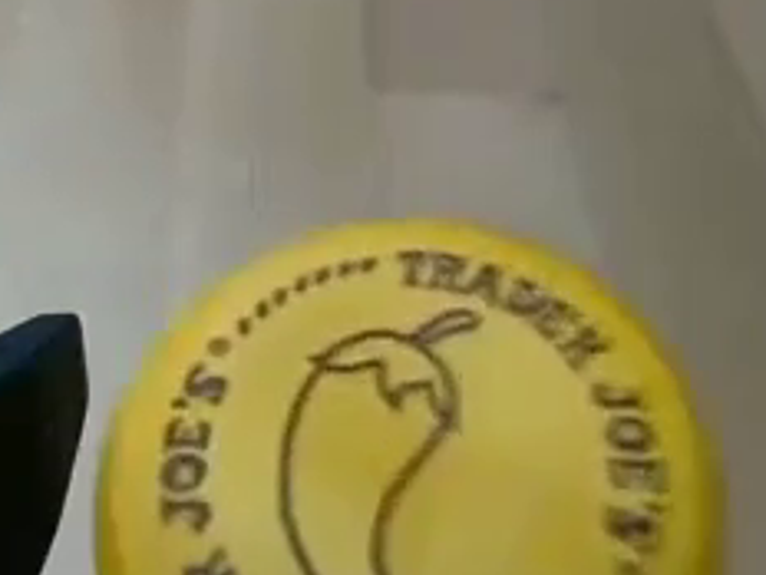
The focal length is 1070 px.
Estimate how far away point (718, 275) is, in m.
0.226
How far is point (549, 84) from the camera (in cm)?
26.7
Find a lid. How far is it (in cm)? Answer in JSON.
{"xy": [407, 490], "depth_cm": 7.6}
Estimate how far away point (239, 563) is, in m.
0.074
